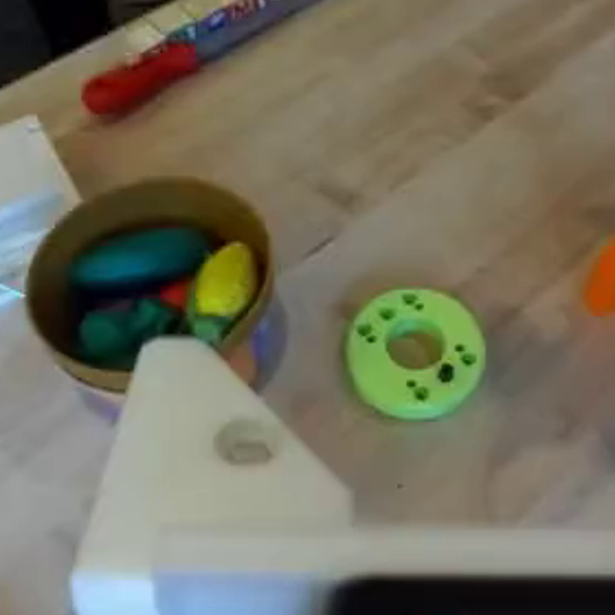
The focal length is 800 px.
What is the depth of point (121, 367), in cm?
44.7
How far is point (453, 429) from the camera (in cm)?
49.7
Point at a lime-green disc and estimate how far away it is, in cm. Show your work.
Pixel: (420, 389)
Endpoints: (345, 353), (484, 353)
Size in pixels = 484 − 345 = 139 px
Real size ≈ 8.8 cm
Distance from the camera = focal length × real size / size in pixels = 800 × 8.8 / 139 = 50.6 cm
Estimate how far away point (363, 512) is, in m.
0.47
